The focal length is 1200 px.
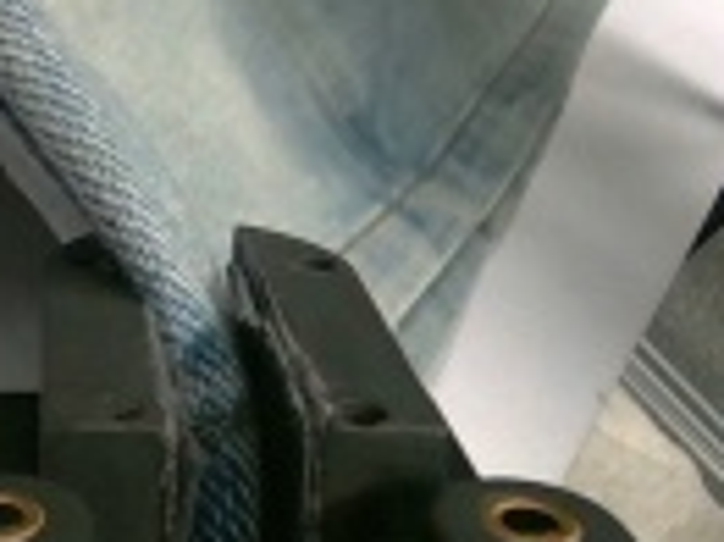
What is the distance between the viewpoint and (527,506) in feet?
0.256

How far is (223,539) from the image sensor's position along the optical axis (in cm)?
9.6

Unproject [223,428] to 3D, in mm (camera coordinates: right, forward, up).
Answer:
(-11, 98, -13)

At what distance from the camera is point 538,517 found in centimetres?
7.8

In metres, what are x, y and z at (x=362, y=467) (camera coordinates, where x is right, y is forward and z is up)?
(0.000, 0.082, -0.013)

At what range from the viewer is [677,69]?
43.5cm

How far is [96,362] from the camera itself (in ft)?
0.286

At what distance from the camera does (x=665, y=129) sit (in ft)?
1.336

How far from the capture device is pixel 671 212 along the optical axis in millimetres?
380

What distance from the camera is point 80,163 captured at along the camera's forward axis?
0.103m

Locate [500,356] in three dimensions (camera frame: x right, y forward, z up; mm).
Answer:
(30, 293, -20)

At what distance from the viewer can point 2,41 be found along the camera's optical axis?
0.337 ft
